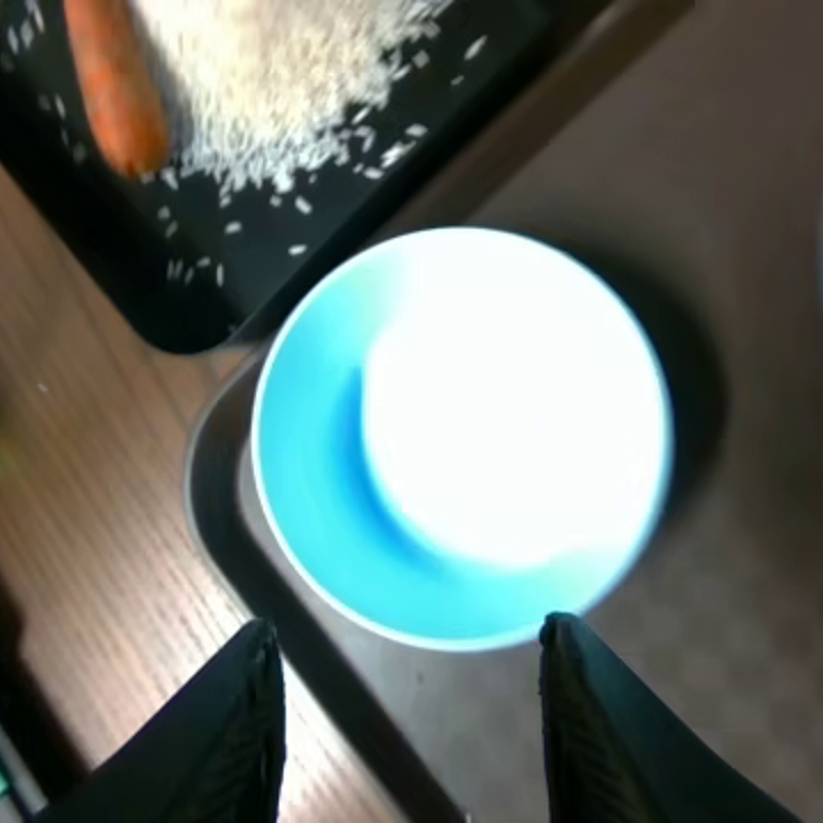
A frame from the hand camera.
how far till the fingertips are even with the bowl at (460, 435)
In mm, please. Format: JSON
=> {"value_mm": 157}
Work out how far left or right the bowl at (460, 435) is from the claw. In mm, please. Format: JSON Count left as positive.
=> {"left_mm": -21}
